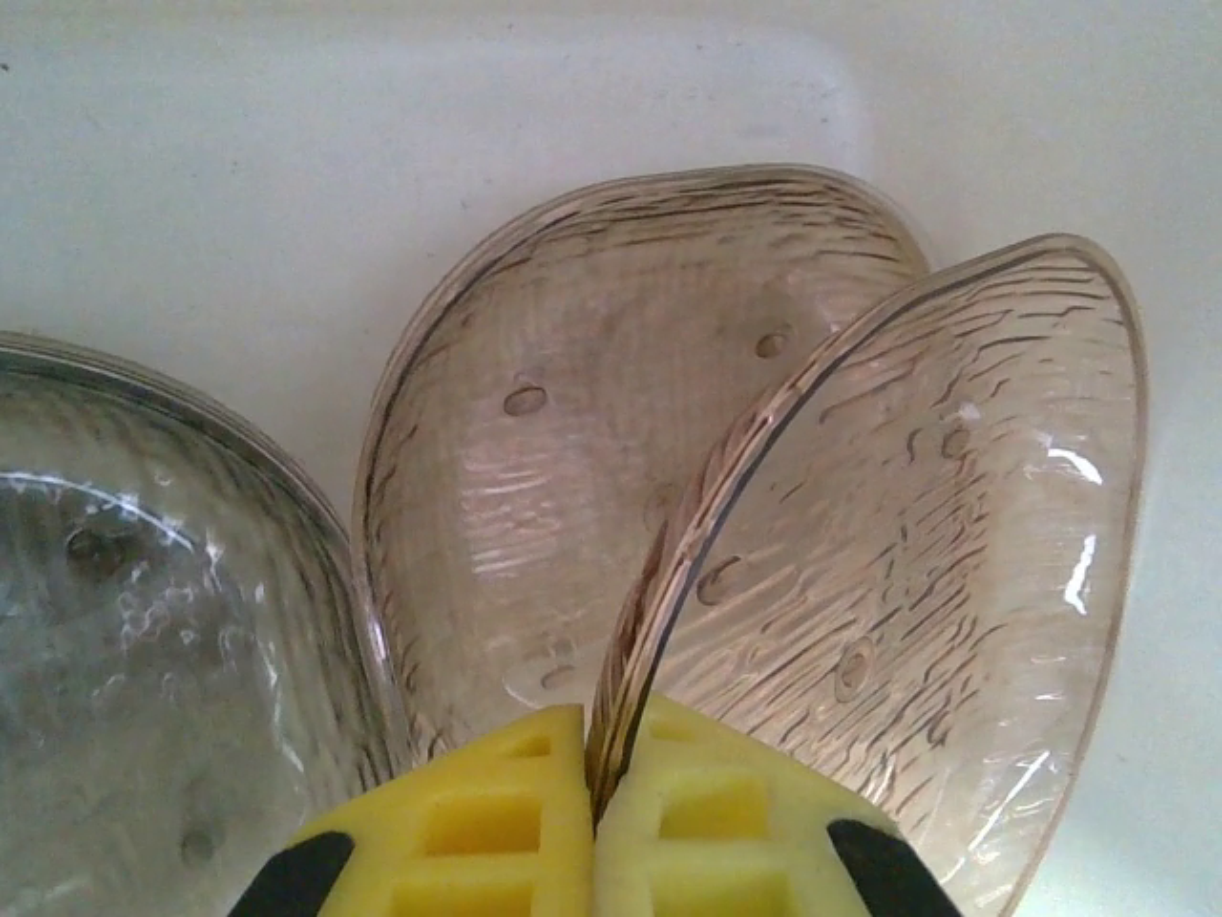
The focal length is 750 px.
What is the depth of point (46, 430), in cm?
10.9
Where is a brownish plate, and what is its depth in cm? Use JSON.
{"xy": [562, 383], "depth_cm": 15.8}
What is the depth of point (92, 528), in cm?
11.5
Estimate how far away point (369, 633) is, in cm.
14.0
